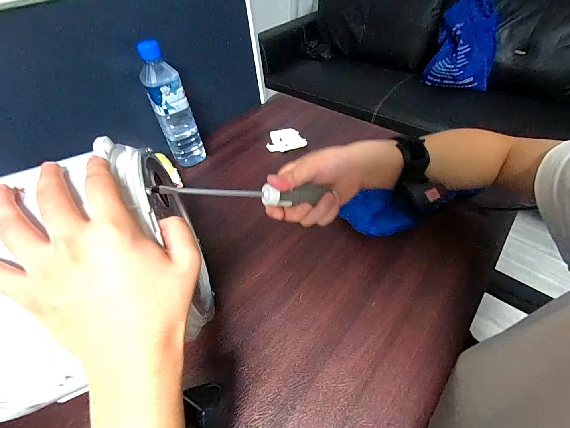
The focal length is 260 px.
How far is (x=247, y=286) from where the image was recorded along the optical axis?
1.180 feet

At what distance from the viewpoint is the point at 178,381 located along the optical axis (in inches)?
6.27

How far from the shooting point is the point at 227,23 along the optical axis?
536mm

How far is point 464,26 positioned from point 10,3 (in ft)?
5.430

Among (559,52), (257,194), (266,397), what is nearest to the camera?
(257,194)

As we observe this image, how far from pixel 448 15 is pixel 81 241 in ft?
5.592

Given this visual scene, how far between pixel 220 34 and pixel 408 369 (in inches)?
25.66

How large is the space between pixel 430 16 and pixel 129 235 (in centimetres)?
205.1

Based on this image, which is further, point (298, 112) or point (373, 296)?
point (298, 112)

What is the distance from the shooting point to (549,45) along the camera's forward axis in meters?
1.242

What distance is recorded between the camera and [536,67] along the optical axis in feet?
4.149

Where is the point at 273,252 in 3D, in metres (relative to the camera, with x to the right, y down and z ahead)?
(-0.017, 0.058, 0.392)

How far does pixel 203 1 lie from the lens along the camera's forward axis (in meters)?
0.486

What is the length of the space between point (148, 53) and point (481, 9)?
1.605m

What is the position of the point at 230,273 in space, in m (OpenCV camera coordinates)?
(-0.078, 0.085, 0.375)

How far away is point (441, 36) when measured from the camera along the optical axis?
1274mm

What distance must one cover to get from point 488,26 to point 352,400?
175.1 cm

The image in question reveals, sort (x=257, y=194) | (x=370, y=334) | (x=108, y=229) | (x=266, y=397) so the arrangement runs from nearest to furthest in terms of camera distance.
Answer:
(x=108, y=229)
(x=257, y=194)
(x=266, y=397)
(x=370, y=334)

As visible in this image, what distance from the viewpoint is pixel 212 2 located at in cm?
49.8

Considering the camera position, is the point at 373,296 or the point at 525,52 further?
the point at 525,52

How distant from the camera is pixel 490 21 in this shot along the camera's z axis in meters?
1.262

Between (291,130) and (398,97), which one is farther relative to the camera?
(398,97)

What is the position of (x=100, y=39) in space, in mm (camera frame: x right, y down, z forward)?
(-293, -277, 416)
